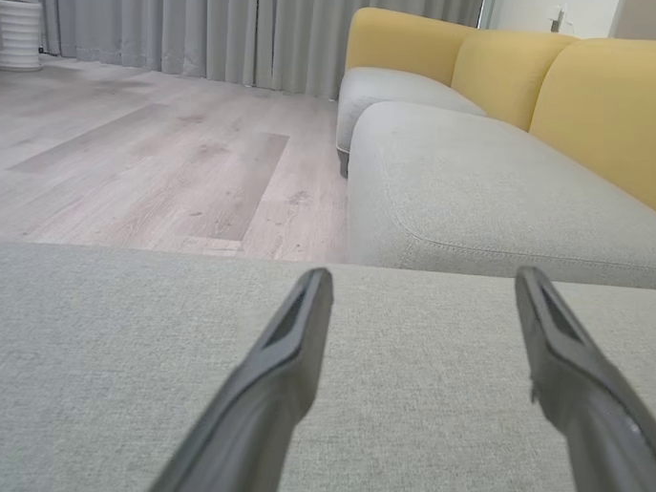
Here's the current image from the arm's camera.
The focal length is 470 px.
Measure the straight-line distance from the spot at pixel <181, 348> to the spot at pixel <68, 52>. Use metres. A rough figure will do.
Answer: 3.80 metres
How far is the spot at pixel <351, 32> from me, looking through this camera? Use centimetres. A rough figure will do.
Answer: 267 centimetres
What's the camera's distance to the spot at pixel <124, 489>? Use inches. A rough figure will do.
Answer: 8 inches
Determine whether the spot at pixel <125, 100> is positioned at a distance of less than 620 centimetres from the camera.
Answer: yes
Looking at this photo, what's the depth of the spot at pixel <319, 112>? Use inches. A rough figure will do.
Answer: 115 inches
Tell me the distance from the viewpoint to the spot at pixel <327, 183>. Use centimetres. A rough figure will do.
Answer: 174 centimetres
